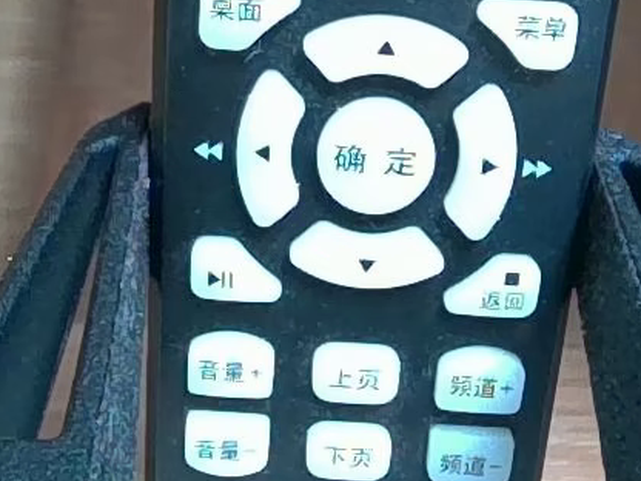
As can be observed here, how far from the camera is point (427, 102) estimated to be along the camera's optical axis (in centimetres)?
10.3

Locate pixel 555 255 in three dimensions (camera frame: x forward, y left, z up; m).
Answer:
(0.109, -0.025, -0.001)

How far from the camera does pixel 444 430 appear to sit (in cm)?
11.7

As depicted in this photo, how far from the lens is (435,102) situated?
10.3 cm

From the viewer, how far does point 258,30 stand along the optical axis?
0.101 m

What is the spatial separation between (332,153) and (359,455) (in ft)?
0.120

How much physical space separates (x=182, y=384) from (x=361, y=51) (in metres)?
0.043

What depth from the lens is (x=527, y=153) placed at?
0.345 ft

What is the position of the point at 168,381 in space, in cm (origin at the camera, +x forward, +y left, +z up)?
(11.5, 1.8, -1.6)

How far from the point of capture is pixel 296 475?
0.390 feet

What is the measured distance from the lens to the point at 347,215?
10.7 cm

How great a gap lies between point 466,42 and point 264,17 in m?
0.021

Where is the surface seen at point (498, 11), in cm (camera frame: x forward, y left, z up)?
(10.0, -1.8, 2.3)

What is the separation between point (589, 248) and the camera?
0.355ft

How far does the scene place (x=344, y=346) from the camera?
11.3 cm
